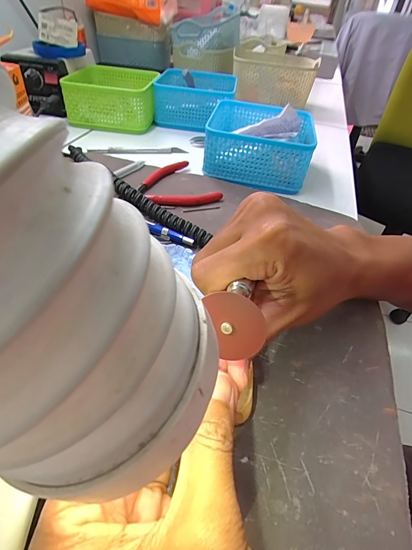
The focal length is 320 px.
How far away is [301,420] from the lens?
192 millimetres

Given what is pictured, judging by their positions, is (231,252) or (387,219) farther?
(387,219)

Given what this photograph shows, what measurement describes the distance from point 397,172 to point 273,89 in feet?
2.632

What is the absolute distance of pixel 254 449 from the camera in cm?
17.9

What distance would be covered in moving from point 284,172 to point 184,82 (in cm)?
31.0

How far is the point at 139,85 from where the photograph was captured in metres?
0.536

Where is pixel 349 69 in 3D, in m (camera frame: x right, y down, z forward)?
(0.711, -1.018, 1.517)

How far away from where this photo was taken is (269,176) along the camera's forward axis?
0.376 m

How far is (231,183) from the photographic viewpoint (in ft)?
1.264

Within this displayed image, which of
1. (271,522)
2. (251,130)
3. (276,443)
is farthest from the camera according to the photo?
(251,130)

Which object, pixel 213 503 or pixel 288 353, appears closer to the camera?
pixel 213 503

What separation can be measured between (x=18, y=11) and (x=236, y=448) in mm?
693

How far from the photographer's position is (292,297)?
17.8cm

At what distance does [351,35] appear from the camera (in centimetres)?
139.6

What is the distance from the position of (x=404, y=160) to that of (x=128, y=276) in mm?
1431

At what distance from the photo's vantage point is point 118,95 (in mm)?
439

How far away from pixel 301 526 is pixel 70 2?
33.00 inches

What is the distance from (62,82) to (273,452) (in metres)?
0.516

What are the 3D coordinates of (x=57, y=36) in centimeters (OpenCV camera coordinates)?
(-22.0, -35.3, 44.4)

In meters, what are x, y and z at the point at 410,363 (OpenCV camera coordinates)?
(0.648, 0.276, 1.031)

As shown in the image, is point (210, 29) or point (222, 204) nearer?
point (222, 204)

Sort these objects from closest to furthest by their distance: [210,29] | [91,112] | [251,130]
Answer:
[251,130] < [91,112] < [210,29]

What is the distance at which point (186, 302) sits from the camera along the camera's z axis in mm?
80
